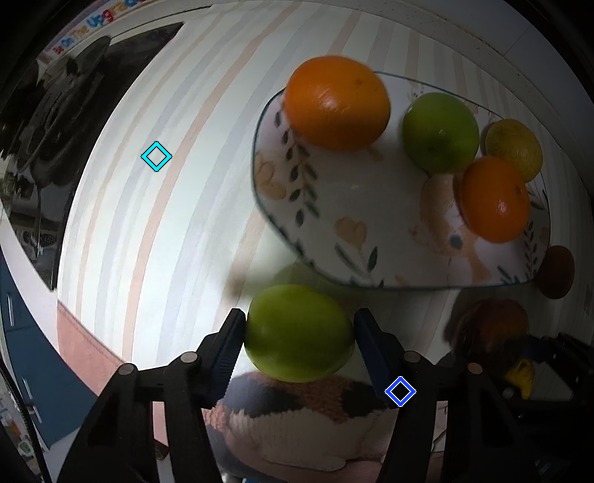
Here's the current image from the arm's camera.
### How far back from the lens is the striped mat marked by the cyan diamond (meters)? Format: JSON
{"value_m": 0.154}

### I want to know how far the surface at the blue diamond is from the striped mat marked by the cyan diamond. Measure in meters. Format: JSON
{"value_m": 0.223}

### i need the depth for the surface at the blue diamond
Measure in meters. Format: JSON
{"value_m": 0.062}

